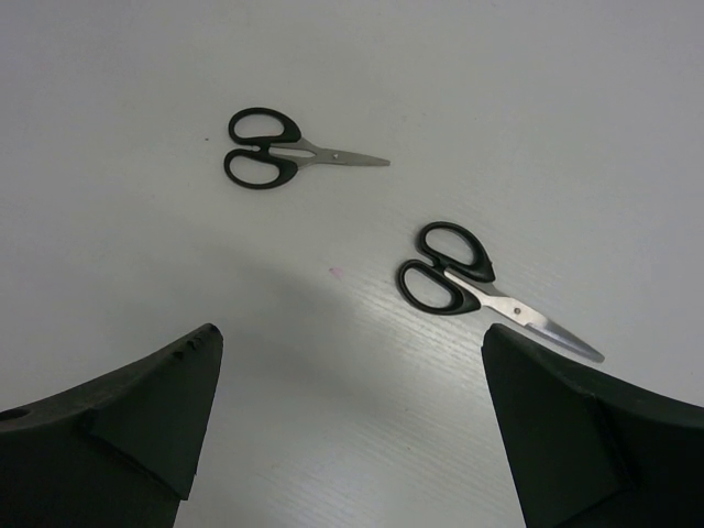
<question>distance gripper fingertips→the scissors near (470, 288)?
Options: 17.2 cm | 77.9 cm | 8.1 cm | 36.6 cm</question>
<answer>17.2 cm</answer>
